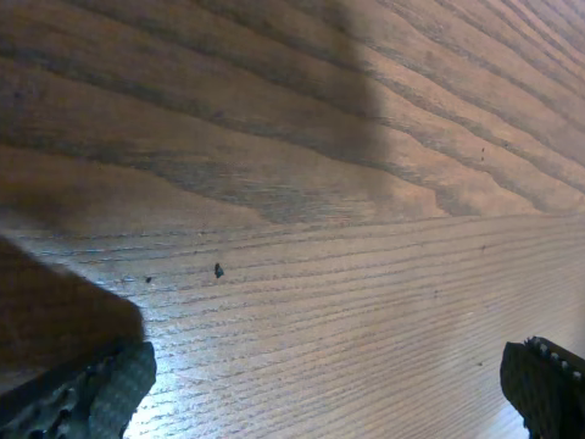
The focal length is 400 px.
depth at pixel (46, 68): 0.079 meters
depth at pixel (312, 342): 0.137 meters
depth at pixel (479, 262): 0.192 meters
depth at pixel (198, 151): 0.098 meters
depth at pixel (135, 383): 0.096 meters
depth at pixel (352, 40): 0.116 meters
